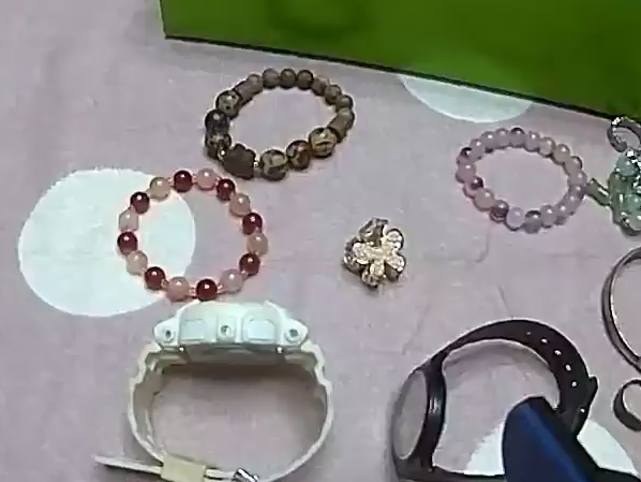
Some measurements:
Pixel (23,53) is 0.0 cm above the work surface.
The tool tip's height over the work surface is 8.9 cm.
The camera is 21.6 cm above the work surface.
